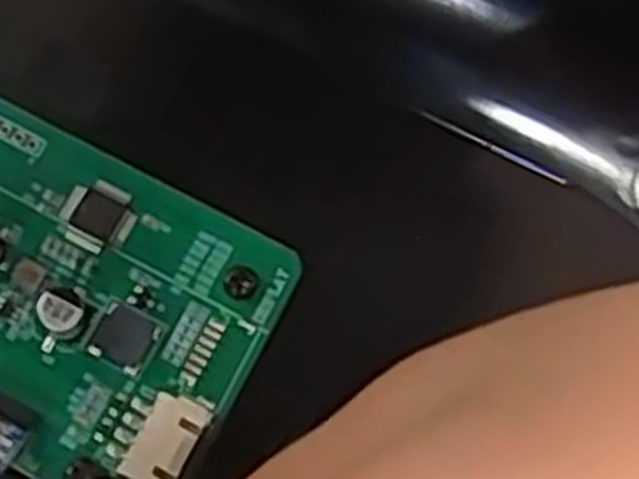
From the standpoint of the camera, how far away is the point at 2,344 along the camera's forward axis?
15.9cm

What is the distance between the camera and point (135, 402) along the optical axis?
15.9 centimetres

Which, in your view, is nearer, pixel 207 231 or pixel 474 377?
pixel 474 377

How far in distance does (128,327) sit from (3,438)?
0.02m

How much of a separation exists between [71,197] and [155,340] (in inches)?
1.01

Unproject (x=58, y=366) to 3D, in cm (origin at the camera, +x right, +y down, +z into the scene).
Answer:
(-3.8, 1.9, 15.9)

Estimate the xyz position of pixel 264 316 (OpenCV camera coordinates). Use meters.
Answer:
(-0.008, 0.011, 0.166)

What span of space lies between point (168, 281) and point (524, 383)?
71mm

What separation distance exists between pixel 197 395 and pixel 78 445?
0.02 meters

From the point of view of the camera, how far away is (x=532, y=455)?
0.10m

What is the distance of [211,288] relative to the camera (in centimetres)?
16.5

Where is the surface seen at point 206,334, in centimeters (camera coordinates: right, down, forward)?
(-1.7, 1.4, 16.4)

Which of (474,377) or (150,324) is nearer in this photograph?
(474,377)

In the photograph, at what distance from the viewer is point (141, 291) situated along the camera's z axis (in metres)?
0.16

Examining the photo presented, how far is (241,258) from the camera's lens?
0.550 feet

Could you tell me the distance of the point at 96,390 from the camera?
159mm

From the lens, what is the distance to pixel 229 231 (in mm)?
169

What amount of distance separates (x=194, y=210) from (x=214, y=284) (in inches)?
0.49

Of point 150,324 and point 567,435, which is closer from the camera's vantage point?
point 567,435

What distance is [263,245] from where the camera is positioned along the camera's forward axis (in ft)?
0.56
